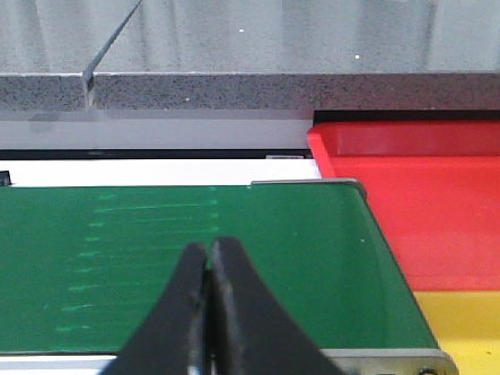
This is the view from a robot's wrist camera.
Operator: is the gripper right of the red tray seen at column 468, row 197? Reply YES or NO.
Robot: NO
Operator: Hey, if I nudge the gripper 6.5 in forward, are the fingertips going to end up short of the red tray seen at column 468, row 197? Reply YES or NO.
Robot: YES
